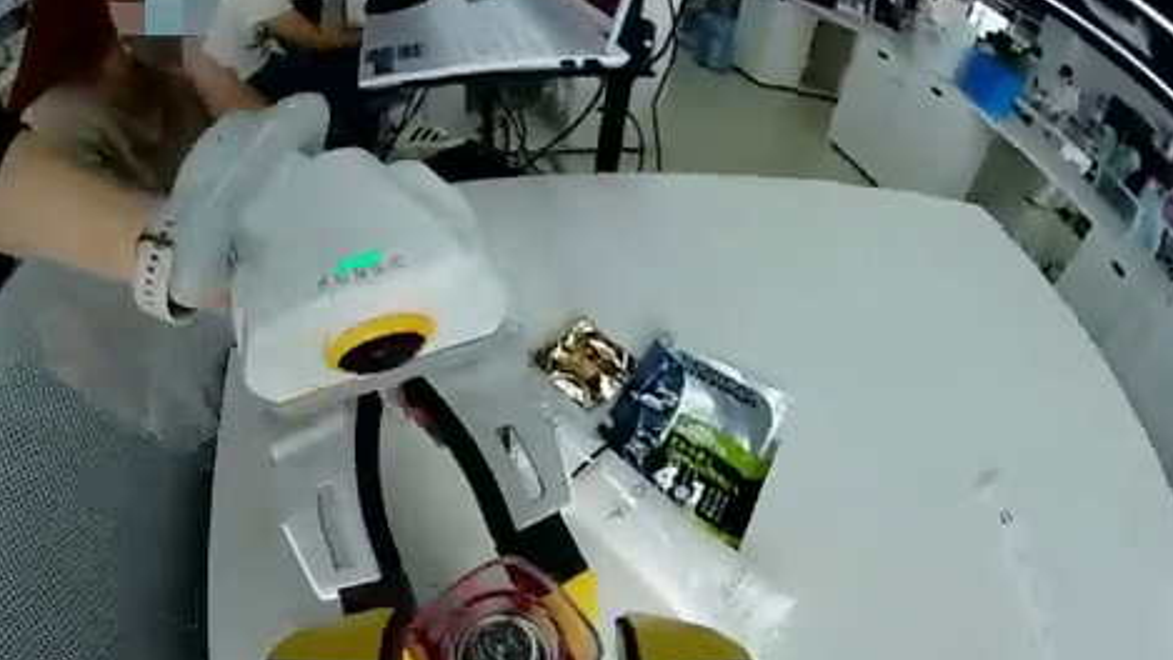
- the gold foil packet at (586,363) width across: 6 cm.
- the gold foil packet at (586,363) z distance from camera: 37 cm.
